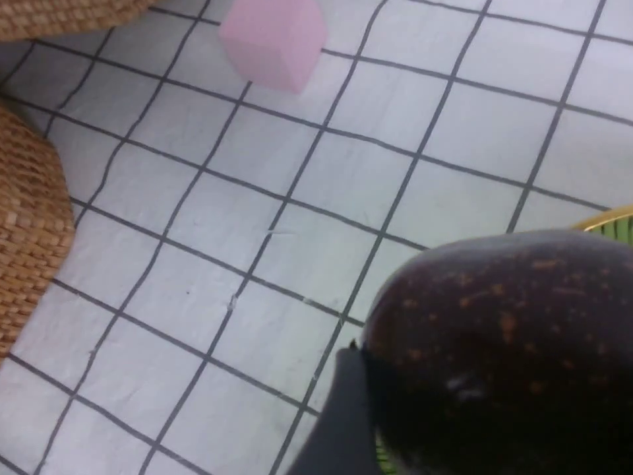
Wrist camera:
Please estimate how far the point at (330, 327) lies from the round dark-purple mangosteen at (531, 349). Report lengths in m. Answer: 0.175
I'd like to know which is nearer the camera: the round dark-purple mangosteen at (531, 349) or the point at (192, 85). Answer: round dark-purple mangosteen at (531, 349)
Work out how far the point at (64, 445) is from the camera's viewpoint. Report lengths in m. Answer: 0.269
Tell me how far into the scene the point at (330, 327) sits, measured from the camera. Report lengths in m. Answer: 0.261
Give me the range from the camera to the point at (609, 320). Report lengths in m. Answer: 0.090
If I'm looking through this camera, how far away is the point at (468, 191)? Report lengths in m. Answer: 0.271
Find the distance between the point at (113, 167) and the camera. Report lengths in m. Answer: 0.326
